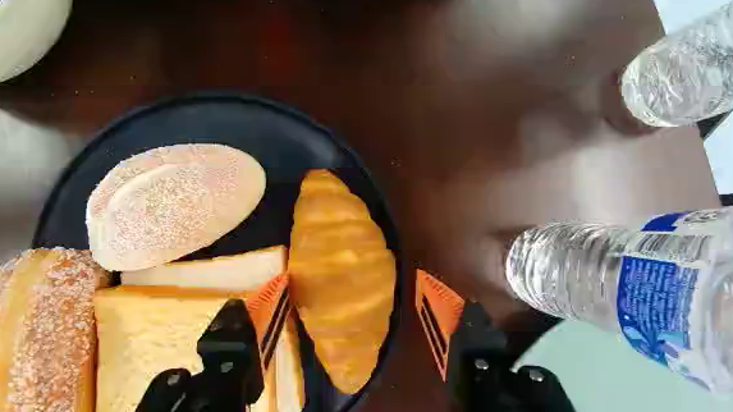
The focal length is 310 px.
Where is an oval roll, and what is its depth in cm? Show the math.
Location: (173, 204)
Edge pixels: (152, 148), (193, 251)
Apparent size = √((193 − 152)² + (251 − 148)²) = 111 px
Physical size ≈ 6.3 cm
Distance = focal length × physical size ÷ apparent size = 310 × 6.3 ÷ 111 = 17.6 cm
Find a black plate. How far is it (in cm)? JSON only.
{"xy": [219, 106], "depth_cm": 21.2}
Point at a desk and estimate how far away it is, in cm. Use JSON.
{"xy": [507, 68], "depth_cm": 22.8}
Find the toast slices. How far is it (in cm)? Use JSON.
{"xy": [160, 337], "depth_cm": 18.0}
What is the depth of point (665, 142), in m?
0.230
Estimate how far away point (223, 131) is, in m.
0.214
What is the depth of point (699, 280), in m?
0.105
